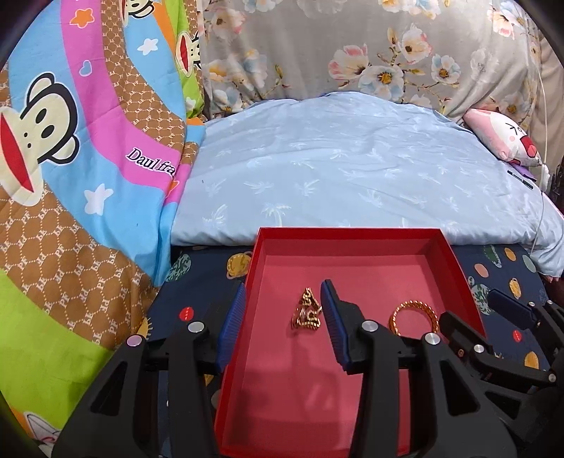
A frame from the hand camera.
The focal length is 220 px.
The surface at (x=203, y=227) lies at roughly 293 mm from the camera.
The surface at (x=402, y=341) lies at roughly 67 mm from the camera.
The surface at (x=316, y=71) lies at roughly 753 mm from the camera.
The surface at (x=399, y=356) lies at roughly 61 mm from the camera.
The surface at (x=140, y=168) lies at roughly 339 mm from the camera.
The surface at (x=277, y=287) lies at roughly 252 mm from the camera.
